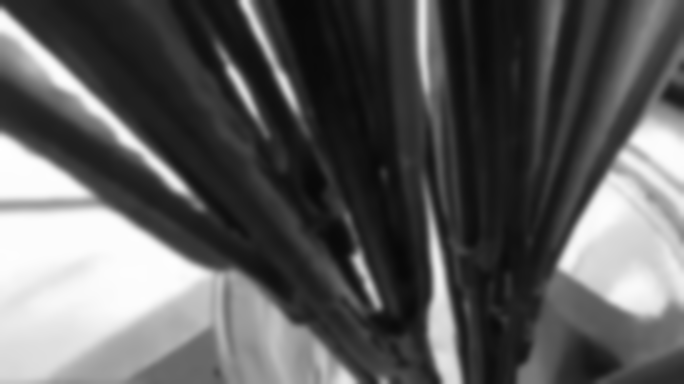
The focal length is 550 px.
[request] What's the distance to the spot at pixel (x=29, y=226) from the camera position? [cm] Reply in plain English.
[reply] The depth is 43 centimetres.
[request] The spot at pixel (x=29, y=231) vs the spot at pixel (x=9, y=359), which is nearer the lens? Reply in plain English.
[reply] The spot at pixel (x=9, y=359) is the nearer one.
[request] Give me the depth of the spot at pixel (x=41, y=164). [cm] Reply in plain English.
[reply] That's 47 centimetres.
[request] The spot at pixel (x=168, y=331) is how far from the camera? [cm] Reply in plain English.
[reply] Its depth is about 37 centimetres.
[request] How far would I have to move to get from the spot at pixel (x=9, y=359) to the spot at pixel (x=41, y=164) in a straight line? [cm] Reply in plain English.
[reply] Somewhere around 18 centimetres.
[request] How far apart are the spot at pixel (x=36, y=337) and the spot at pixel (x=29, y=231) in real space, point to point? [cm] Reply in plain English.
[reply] I'd say 9 centimetres.
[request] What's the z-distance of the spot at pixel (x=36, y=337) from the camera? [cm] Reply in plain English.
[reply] 37 centimetres.
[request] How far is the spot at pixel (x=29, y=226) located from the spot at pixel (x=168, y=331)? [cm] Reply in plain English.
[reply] About 15 centimetres apart.
